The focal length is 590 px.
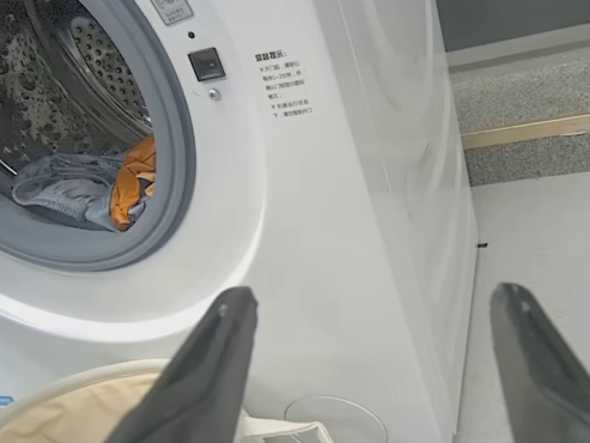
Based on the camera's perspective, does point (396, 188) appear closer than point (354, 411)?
Yes

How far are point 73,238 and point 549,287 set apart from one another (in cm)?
59.9

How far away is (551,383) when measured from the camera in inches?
3.21

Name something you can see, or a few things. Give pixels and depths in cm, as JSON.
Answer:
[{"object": "machine", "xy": [328, 88], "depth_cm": 40.0}]

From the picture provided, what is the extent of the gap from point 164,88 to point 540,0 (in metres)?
0.960

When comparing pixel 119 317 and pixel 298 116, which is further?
pixel 119 317

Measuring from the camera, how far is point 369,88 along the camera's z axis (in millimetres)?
457

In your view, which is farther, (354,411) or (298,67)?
(354,411)

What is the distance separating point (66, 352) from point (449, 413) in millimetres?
410

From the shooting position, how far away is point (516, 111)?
3.397 feet

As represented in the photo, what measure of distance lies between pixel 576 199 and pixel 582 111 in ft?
0.504

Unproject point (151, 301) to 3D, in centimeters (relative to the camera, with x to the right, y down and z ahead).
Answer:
(-14.0, 7.9, 60.7)

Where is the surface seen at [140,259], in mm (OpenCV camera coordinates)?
(-144, 36, 581)

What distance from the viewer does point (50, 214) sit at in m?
0.656

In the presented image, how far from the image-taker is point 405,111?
0.548 metres

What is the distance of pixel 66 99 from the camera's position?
702mm

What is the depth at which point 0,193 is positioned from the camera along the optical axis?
0.650m

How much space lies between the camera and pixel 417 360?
515 millimetres
